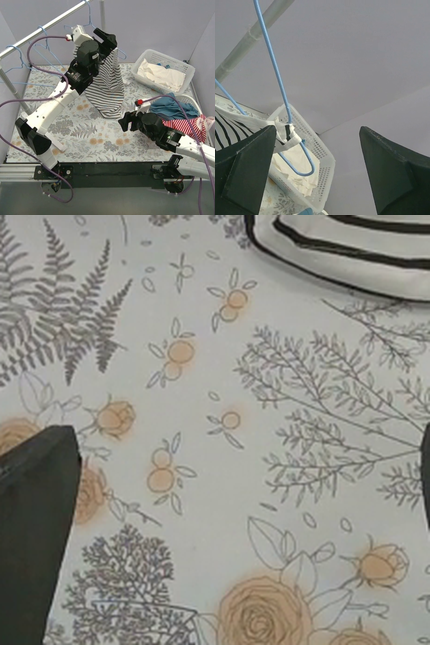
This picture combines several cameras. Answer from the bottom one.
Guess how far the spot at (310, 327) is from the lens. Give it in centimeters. Its depth is about 33.0 cm.
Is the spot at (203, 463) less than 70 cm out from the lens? yep
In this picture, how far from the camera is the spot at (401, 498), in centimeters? Maybe 30.2 cm.
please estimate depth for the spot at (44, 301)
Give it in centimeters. About 38.2 cm.
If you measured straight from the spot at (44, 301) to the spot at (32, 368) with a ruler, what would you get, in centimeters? About 3.6 cm apart.
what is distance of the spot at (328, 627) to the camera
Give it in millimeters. 303 mm, roughly.
